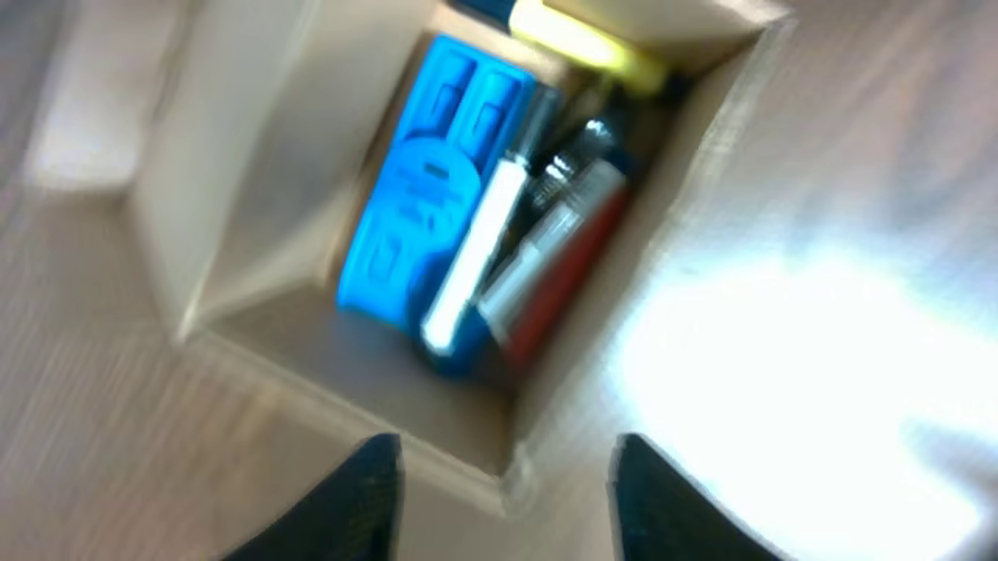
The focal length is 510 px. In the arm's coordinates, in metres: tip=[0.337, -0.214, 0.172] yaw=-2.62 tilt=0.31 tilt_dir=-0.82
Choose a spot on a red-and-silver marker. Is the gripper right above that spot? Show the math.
Red-and-silver marker: pixel (554, 271)
Spot straight below the gripper: (524, 301)
Offset right in the picture ≈ 0.015 m
Offset up in the picture ≈ 0.016 m
Picture right, in the arm's axes = (cos(yaw), sin(yaw)) = (cos(-2.62), sin(-2.62)) = (-0.867, -0.498)
Picture up, in the arm's axes = (-sin(yaw), cos(yaw)) = (0.498, -0.867)
Move = offset right × picture right + offset up × picture up = 0.015 × (-0.867, -0.498) + 0.016 × (0.498, -0.867) = (-0.005, -0.021) m
Goal = tip + move = (0.337, -0.214) + (-0.005, -0.021) = (0.332, -0.235) m
Length of the move = √((-0.005)² + (-0.021)²) = 0.022 m
Lined up (within 0.02 m)? 0.022 ≥ 0.02, so no
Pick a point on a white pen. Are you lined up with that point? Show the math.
White pen: pixel (476, 251)
Spot straight below the gripper: (524, 301)
Offset right in the picture ≈ -0.023 m
Offset up in the picture ≈ 0.026 m
Picture right, in the arm's axes = (cos(yaw), sin(yaw)) = (cos(-2.62), sin(-2.62)) = (-0.867, -0.498)
Picture up, in the arm's axes = (-sin(yaw), cos(yaw)) = (0.498, -0.867)
Move = offset right × picture right + offset up × picture up = -0.023 × (-0.867, -0.498) + 0.026 × (0.498, -0.867) = (0.033, -0.011) m
Goal = tip + move = (0.337, -0.214) + (0.033, -0.011) = (0.370, -0.225) m
Length of the move = √(0.033² + (-0.011)²) = 0.035 m
Lined up (within 0.02 m)? 0.035 ≥ 0.02, so no
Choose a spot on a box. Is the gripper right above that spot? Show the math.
Box: pixel (236, 271)
Spot straight below the gripper: (524, 301)
Offset right in the picture ≈ -0.120 m
Offset up in the picture ≈ 0.020 m
Picture right, in the arm's axes = (cos(yaw), sin(yaw)) = (cos(-2.62), sin(-2.62)) = (-0.867, -0.498)
Picture up, in the arm's axes = (-sin(yaw), cos(yaw)) = (0.498, -0.867)
Move = offset right × picture right + offset up × picture up = -0.120 × (-0.867, -0.498) + 0.020 × (0.498, -0.867) = (0.114, 0.042) m
Goal = tip + move = (0.337, -0.214) + (0.114, 0.042) = (0.451, -0.172) m
Length of the move = √(0.114² + 0.042²) = 0.121 m
Lined up (within 0.02 m)? 0.121 ≥ 0.02, so no
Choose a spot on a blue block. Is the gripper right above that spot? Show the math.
Blue block: pixel (409, 204)
Spot straight below the gripper: (524, 301)
Offset right in the picture ≈ -0.057 m
Offset up in the picture ≈ 0.048 m
Picture right, in the arm's axes = (cos(yaw), sin(yaw)) = (cos(-2.62), sin(-2.62)) = (-0.867, -0.498)
Picture up, in the arm's axes = (-sin(yaw), cos(yaw)) = (0.498, -0.867)
Move = offset right × picture right + offset up × picture up = -0.057 × (-0.867, -0.498) + 0.048 × (0.498, -0.867) = (0.073, -0.013) m
Goal = tip + move = (0.337, -0.214) + (0.073, -0.013) = (0.410, -0.227) m
Length of the move = √(0.073² + (-0.013)²) = 0.074 m
Lined up (within 0.02 m)? 0.074 ≥ 0.02, so no
